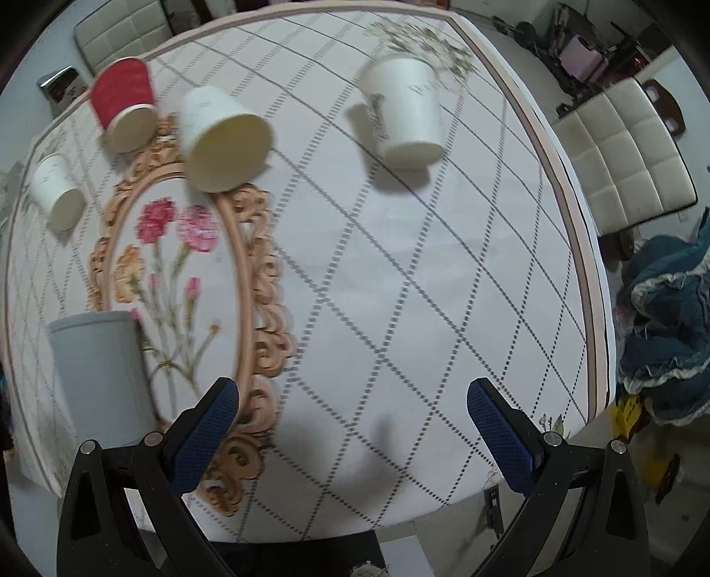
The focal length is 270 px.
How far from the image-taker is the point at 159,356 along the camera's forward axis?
18.8 centimetres

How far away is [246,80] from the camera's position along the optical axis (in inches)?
8.35

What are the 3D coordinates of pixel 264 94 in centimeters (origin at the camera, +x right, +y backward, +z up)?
(-9.2, -21.2, 21.4)

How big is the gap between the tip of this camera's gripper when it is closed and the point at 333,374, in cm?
7.5

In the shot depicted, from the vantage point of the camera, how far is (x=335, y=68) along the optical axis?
22.2cm

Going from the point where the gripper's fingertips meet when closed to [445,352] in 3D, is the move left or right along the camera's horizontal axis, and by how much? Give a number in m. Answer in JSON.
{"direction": "right", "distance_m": 0.074}

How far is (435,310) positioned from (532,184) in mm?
189

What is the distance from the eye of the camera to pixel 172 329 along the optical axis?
191 millimetres

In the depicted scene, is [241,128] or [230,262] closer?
[241,128]

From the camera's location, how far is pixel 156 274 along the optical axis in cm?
19.2

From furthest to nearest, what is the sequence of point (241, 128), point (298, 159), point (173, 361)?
point (298, 159) > point (173, 361) > point (241, 128)

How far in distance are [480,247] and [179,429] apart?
0.243m

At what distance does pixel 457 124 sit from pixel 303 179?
0.174 meters

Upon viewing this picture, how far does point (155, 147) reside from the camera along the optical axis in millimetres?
198

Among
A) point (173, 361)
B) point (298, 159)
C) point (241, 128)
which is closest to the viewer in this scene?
point (241, 128)

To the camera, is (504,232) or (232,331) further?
(504,232)

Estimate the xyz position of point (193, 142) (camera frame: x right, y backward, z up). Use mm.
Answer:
(-106, -137, 106)

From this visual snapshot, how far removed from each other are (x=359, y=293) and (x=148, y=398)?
205 mm

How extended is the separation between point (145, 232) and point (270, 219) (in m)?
0.126

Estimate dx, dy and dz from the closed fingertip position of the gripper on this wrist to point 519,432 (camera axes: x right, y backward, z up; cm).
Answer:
(5.2, 6.1, -0.6)

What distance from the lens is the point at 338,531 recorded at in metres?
0.189

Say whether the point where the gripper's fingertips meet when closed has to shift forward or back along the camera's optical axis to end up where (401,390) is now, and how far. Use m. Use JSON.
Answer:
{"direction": "forward", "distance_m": 0.075}

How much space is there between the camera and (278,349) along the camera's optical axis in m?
0.198

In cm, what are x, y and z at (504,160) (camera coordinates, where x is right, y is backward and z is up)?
(16.2, -23.1, 15.0)

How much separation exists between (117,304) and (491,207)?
0.365 metres

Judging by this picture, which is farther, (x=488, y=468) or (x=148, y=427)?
(x=488, y=468)

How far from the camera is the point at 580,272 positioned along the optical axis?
0.758 feet
